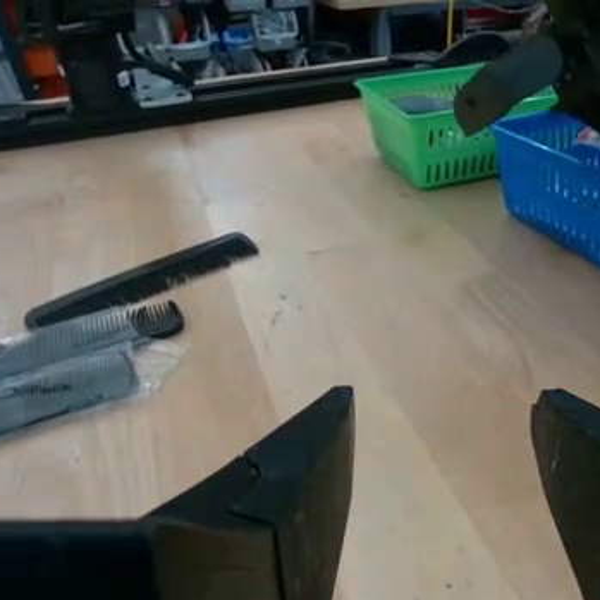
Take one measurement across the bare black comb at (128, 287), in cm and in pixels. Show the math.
True size: about 12.7 cm
Edge pixels: (28, 326), (251, 240)
Apparent size = sqrt((251 - 28)^2 + (326 - 240)^2) = 239 px
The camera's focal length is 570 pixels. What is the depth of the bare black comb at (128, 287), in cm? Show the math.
Depth = focal length * true size / apparent size = 570 * 12.7 / 239 = 30.3 cm
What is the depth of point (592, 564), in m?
0.083
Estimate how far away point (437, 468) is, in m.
0.208
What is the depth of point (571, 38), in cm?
24.9
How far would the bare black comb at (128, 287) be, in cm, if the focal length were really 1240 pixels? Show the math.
Depth = focal length * true size / apparent size = 1240 * 12.7 / 239 = 65.9 cm
